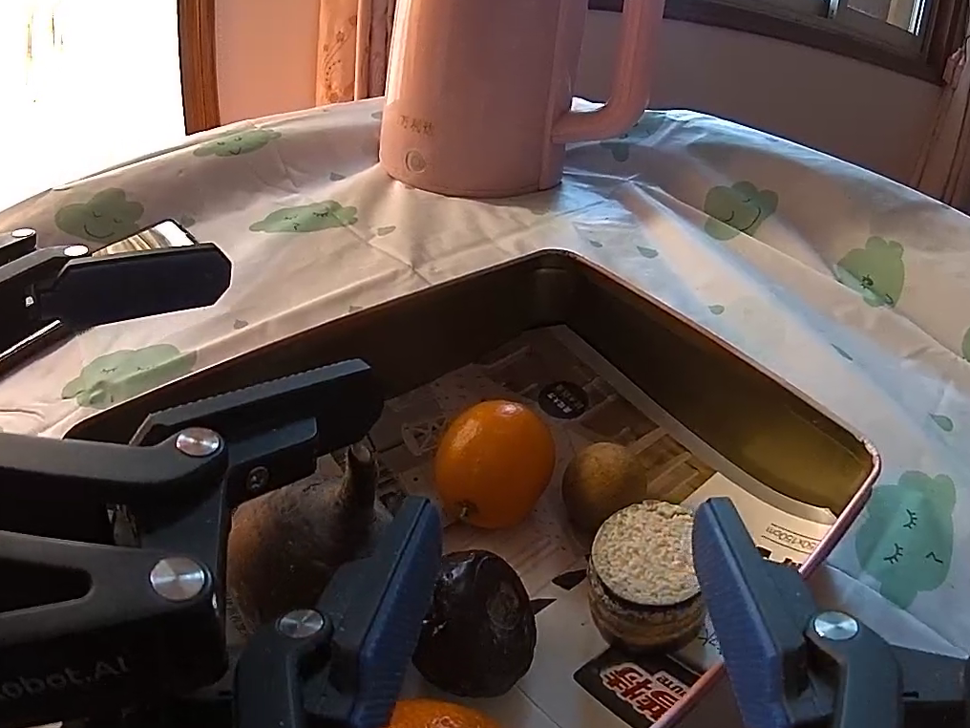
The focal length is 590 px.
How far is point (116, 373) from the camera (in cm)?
20.0
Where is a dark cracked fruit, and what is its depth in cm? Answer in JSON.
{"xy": [474, 650], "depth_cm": 12.1}
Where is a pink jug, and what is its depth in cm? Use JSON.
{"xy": [479, 119], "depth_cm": 35.3}
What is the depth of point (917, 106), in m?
1.72
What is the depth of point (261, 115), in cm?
88.4
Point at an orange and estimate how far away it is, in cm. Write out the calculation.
Location: (495, 460)
Edge pixels: (473, 523), (514, 401)
Apparent size = sqrt((514 - 473)^2 + (523 - 401)^2) = 129 px
Real size ≈ 3.8 cm
Depth = focal length * real size / apparent size = 590 * 3.8 / 129 = 17.4 cm
